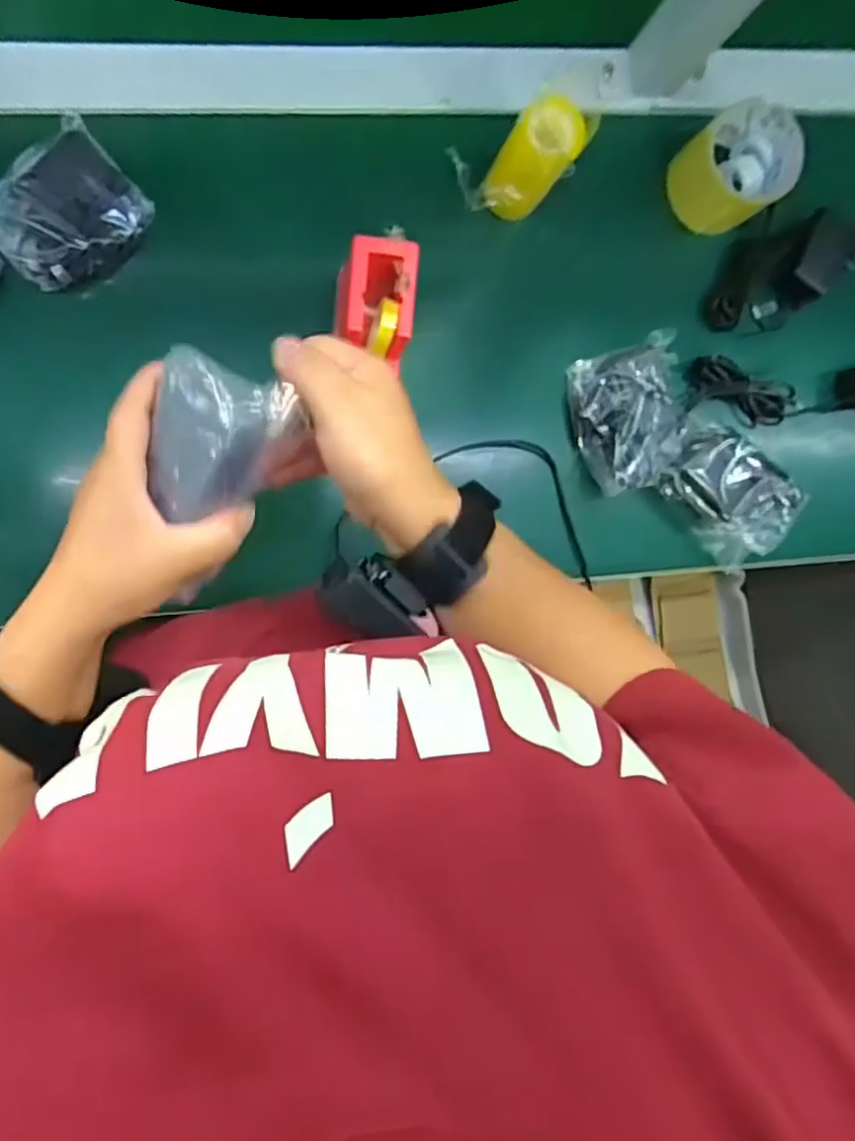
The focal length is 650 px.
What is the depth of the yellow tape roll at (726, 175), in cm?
55.4
